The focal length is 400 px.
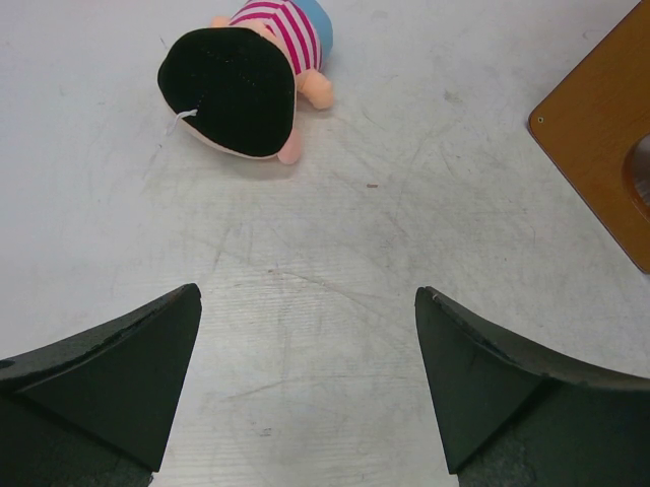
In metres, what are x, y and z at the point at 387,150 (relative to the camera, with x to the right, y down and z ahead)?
(0.062, -0.093, 0.383)

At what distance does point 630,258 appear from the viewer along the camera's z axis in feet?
1.209

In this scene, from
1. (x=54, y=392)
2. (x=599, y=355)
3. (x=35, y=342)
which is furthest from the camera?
(x=599, y=355)

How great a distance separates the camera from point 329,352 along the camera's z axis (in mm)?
334

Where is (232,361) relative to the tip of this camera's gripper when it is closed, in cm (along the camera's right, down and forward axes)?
(-7.0, 7.6, 17.8)

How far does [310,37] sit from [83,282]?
28.4cm

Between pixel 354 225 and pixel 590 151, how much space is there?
216 mm

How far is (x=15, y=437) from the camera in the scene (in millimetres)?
62

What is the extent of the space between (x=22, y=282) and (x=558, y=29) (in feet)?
1.917

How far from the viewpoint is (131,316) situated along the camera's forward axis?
11.1cm

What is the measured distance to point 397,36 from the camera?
416mm

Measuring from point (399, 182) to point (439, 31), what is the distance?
18.1 cm

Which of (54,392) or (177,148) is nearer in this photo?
(54,392)

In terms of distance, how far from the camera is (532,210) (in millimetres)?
376

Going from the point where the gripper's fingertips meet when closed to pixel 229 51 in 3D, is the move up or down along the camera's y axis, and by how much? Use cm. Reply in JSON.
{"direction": "up", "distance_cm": 16.2}

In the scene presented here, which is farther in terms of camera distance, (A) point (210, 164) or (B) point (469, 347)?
(A) point (210, 164)

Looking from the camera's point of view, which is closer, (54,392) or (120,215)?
(54,392)

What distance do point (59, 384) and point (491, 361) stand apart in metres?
0.084

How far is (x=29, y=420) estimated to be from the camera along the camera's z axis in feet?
0.211

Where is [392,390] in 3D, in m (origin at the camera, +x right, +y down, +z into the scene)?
(0.058, 0.117, 0.329)

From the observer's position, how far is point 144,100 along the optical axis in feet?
1.248

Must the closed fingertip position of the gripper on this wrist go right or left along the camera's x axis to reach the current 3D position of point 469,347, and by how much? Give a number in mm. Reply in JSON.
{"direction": "right", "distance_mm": 40}

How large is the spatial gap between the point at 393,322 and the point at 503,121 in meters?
0.233

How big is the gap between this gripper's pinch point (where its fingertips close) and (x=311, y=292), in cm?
19.7

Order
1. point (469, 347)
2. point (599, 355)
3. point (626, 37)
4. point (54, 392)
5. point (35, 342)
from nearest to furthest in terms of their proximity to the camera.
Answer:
point (54, 392) → point (469, 347) → point (626, 37) → point (35, 342) → point (599, 355)

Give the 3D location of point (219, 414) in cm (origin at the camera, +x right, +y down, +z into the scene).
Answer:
(-8.2, 13.3, 31.7)

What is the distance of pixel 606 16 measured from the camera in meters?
0.439
